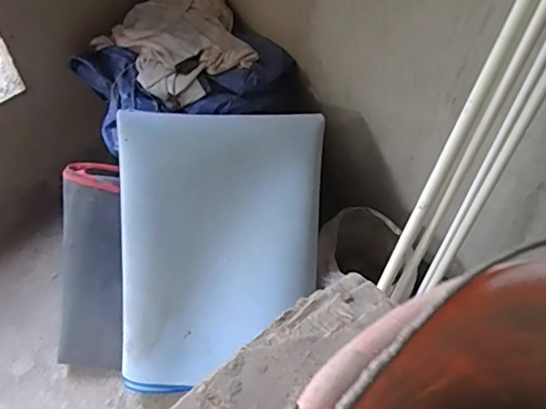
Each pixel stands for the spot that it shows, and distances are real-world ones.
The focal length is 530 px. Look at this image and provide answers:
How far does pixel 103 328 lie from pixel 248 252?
433mm

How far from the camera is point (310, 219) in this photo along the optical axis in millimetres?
1167

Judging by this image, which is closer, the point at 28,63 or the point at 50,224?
the point at 28,63

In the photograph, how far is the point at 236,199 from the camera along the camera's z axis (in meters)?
1.184

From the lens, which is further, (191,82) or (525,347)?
(191,82)

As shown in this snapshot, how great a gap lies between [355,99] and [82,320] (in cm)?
85.0

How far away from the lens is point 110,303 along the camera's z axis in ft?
4.308

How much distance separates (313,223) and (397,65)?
0.372 metres

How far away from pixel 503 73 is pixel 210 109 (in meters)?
0.702

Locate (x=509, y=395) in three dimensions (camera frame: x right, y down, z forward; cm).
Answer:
(11.3, 9.2, 25.5)

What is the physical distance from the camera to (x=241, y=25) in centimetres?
135.0

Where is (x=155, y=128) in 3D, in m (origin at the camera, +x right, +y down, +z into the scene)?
(-0.249, -0.159, 1.121)

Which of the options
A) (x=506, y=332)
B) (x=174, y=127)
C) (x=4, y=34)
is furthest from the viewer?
(x=4, y=34)

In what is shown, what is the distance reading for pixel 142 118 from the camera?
1117 millimetres

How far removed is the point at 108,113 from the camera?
1261 mm

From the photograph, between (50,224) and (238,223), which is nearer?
(238,223)

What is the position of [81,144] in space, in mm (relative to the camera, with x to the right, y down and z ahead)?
(-549, -173, 1527)

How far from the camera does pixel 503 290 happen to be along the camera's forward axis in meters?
0.197

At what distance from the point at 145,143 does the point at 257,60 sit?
330 mm

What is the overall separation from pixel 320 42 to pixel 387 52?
7.64 inches

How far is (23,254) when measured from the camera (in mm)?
1517

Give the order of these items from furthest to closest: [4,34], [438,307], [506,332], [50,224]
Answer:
[50,224] > [4,34] > [506,332] > [438,307]

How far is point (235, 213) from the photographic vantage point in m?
1.191
